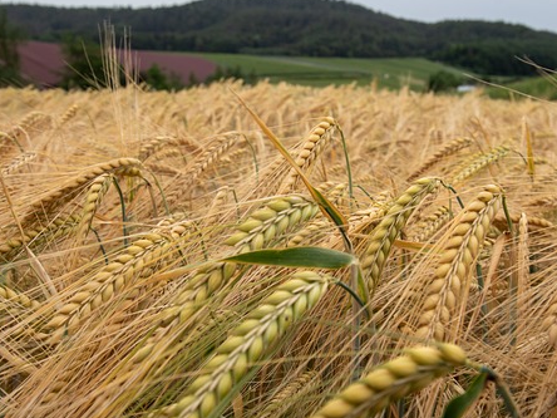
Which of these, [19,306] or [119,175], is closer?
[19,306]

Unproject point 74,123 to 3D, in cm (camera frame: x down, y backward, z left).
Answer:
(-61, -413, 146)

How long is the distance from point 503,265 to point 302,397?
73cm

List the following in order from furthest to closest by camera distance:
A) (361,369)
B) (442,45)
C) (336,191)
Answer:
(442,45), (336,191), (361,369)

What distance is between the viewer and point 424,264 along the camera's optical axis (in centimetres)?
104

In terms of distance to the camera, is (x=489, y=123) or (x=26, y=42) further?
(x=26, y=42)

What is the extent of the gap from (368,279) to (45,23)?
4536 centimetres

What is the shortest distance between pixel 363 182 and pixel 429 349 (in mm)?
1449

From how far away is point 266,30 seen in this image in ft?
182

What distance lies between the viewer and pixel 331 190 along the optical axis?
139 centimetres

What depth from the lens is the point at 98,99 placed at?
570cm

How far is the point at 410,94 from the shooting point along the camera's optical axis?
7599mm

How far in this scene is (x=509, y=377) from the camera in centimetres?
113

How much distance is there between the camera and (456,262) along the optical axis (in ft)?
3.07

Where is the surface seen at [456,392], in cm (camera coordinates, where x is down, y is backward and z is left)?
(35, -108, -34)

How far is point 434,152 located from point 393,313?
4.70 ft

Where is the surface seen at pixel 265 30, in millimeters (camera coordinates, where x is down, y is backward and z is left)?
(-17228, -55418, 1260)

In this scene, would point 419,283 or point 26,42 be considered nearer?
point 419,283

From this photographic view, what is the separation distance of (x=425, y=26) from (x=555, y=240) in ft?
188

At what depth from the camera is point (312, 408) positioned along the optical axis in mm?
1017

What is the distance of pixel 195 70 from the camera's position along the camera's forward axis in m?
24.1

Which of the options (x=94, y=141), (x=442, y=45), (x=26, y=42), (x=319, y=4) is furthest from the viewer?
(x=319, y=4)

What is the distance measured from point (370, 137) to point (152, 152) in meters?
1.89
